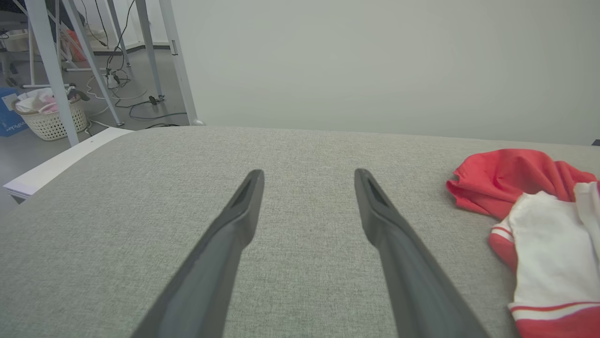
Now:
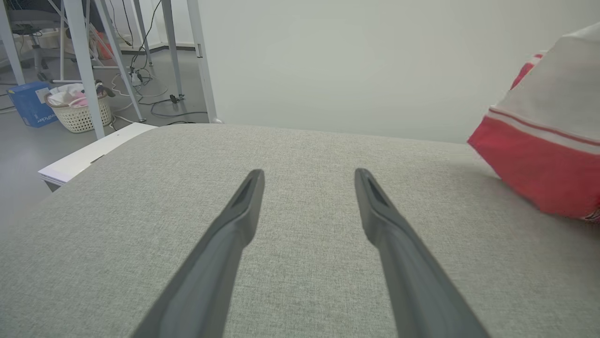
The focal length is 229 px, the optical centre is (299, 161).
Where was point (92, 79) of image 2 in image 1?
[61, 83]
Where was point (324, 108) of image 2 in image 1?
[310, 105]
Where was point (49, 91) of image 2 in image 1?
[18, 97]
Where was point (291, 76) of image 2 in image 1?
[274, 72]
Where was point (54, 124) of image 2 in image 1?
[25, 132]
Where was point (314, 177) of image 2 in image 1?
[302, 183]
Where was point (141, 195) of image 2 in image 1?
[105, 213]
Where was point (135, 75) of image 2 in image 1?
[111, 77]
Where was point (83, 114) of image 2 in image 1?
[55, 121]
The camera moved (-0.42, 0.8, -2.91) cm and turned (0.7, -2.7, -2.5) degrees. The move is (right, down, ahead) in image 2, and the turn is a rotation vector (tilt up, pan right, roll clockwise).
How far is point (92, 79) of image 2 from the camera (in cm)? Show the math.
Match in image 1: (61, 83)
Lens distortion: too large to triangulate
Estimated depth ≈ 82.0 cm
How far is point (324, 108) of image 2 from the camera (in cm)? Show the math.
Match in image 1: (310, 105)
Lens distortion: small
With the camera's turn undone = (310, 105) rotated by (-0.7, 2.7, 2.5) degrees = (323, 109)
Disparity in x = 323 − 324 = -1 px, too small to triangulate
Estimated depth ≈ 63.5 cm
